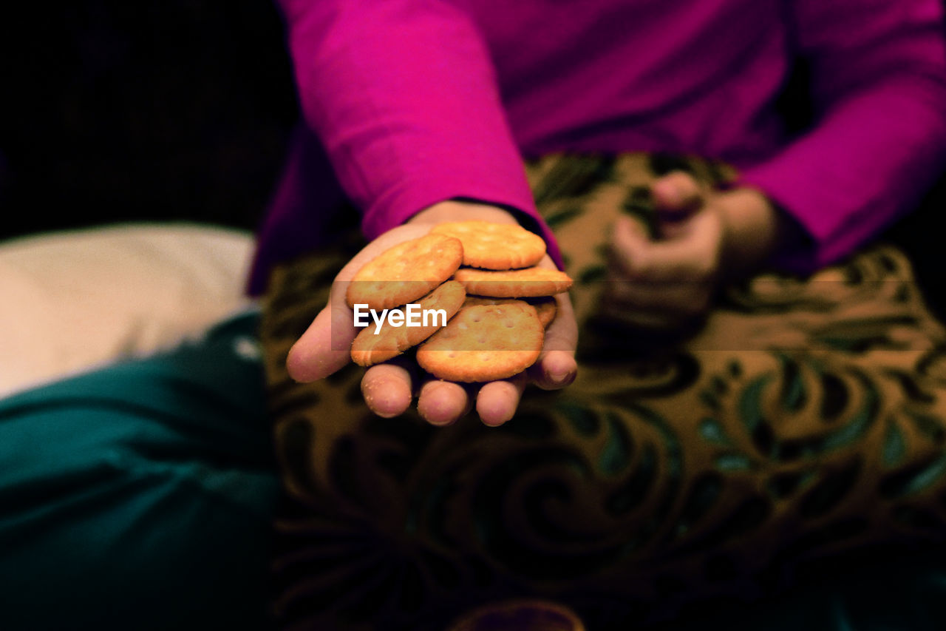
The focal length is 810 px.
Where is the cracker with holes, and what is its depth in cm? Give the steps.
Location: (485, 344)
Endpoints: (417, 362), (542, 328)
Span in pixels = sqrt((542 - 417)**2 + (362 - 328)**2) = 130 px
Physical span ~ 4.9 cm
Depth = focal length * physical span / span in pixels = 810 * 4.9 / 130 = 30.5 cm
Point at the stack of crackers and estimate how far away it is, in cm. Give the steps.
Location: (467, 299)
Endpoints: (350, 306), (570, 287)
Span in pixels = sqrt((570 - 350)**2 + (306 - 287)**2) = 221 px
Physical span ~ 8.5 cm
Depth = focal length * physical span / span in pixels = 810 * 8.5 / 221 = 31.2 cm
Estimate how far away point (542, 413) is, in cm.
40.7
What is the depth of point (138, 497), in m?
0.42
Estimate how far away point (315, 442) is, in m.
0.41
